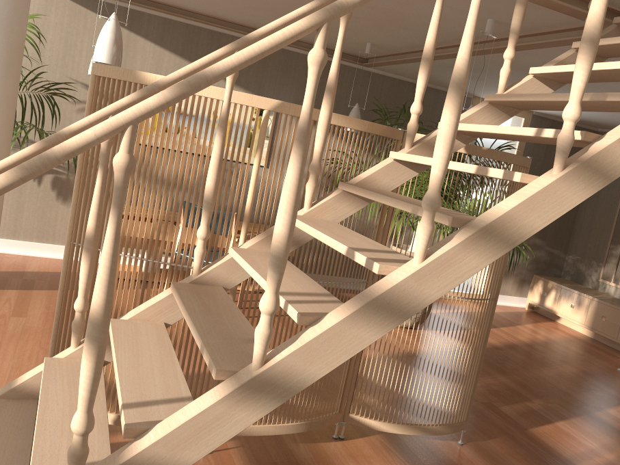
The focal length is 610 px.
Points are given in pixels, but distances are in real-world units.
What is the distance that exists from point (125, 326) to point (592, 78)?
221cm

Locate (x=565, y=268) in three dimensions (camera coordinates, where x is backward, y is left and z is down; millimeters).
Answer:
(-7860, -3324, 466)

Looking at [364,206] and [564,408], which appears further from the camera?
[564,408]

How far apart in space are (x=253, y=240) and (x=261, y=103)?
582 mm

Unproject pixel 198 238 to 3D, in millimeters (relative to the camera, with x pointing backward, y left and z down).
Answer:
(-2447, 449, 23)

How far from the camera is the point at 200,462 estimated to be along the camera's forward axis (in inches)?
108

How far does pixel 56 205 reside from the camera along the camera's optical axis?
5.59 meters

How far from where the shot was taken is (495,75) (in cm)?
531

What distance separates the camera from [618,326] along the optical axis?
6.37m

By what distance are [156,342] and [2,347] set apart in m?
1.82

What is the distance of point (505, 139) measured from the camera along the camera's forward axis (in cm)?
252

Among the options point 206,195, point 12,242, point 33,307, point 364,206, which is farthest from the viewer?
point 12,242

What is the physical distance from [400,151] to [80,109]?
12.5 ft

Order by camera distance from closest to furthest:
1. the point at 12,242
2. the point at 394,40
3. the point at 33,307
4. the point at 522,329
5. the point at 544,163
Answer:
the point at 33,307
the point at 394,40
the point at 12,242
the point at 522,329
the point at 544,163

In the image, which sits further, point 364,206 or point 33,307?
point 33,307

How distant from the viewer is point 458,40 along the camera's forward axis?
4.58 meters

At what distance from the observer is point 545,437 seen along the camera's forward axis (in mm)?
3780

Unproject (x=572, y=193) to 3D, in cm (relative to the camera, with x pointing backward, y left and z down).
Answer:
(-185, -81, -12)

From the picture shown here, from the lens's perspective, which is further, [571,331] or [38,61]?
[571,331]

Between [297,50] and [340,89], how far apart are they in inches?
24.0

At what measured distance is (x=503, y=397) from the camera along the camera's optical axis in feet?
14.2

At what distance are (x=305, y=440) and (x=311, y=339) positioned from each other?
169cm

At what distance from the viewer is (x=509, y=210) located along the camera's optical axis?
5.85ft
